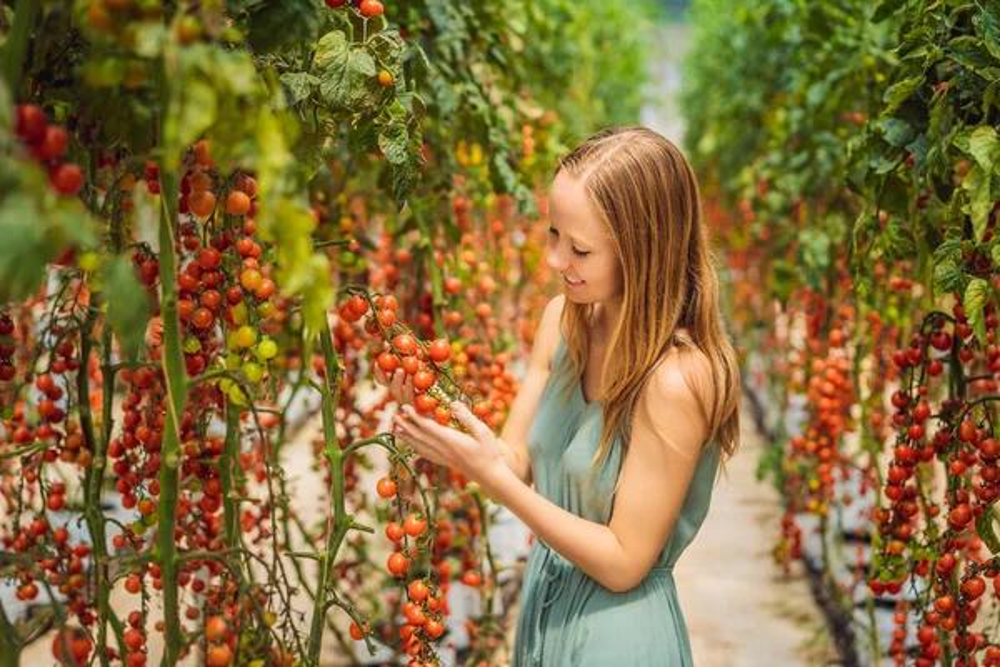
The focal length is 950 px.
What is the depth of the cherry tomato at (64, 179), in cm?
60.2
